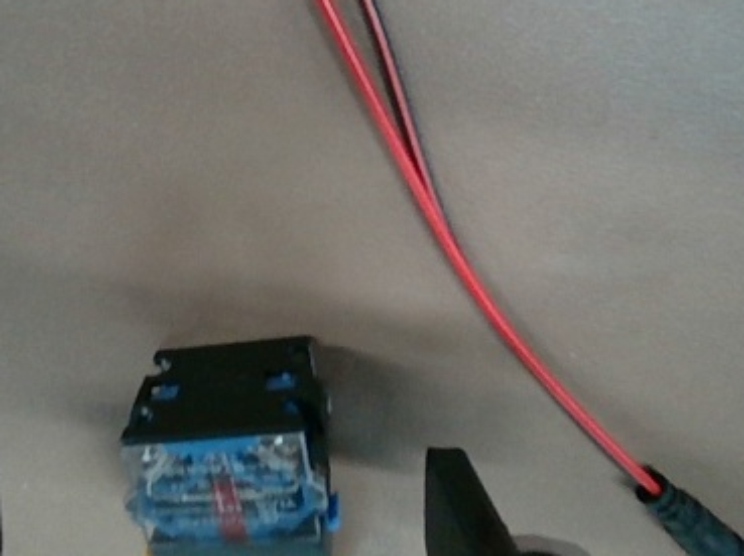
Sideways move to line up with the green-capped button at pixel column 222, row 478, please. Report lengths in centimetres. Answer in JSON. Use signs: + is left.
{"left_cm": -0.3}
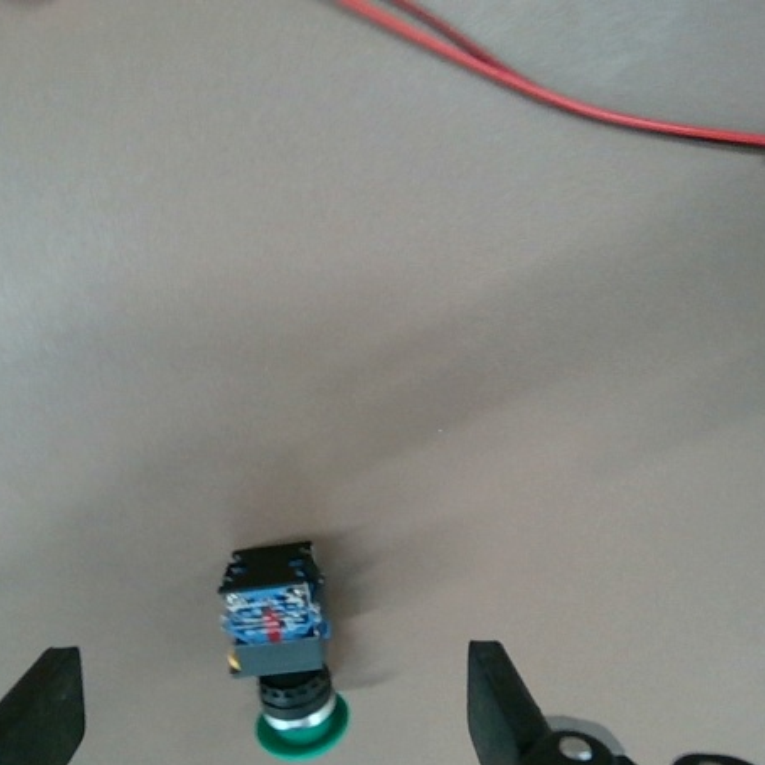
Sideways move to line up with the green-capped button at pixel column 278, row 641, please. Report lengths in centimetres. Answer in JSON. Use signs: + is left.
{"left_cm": 0.5}
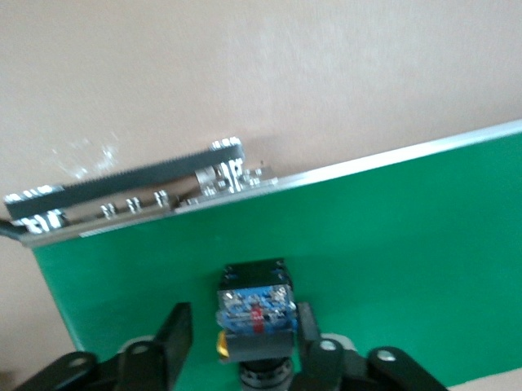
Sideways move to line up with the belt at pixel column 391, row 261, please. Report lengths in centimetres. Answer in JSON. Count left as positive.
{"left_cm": -8.0}
